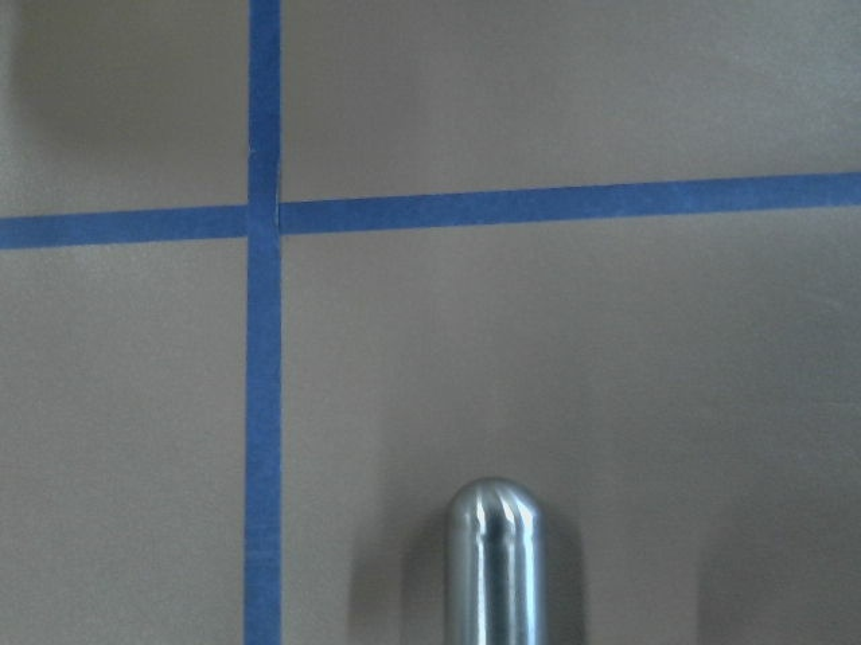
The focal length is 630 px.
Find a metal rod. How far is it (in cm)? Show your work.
Location: (494, 594)
Endpoints: (447, 561), (542, 561)
Size in pixels = 542 - 447 = 95 px
Physical size ≈ 2.3 cm
Depth = focal length × physical size / size in pixels = 630 × 2.3 / 95 = 15.3 cm
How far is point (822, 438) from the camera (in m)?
0.162
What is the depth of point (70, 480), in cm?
17.1
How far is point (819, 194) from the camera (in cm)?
17.2
